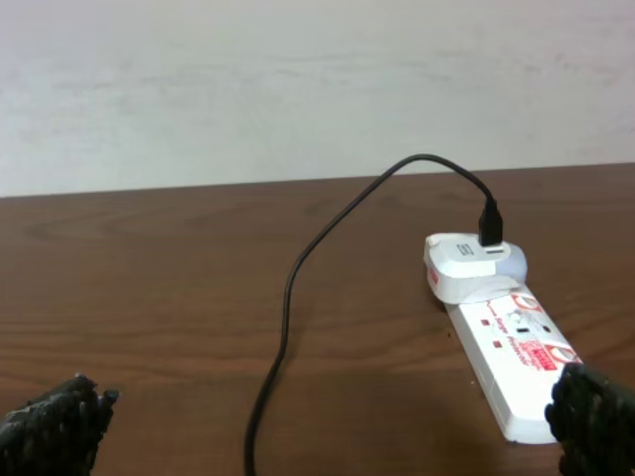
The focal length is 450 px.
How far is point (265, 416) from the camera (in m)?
0.290
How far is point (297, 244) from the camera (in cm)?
47.2
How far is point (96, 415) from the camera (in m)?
0.095
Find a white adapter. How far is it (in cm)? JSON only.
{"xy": [518, 349], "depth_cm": 29.2}
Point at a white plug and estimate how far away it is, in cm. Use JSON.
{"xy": [475, 272], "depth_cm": 32.8}
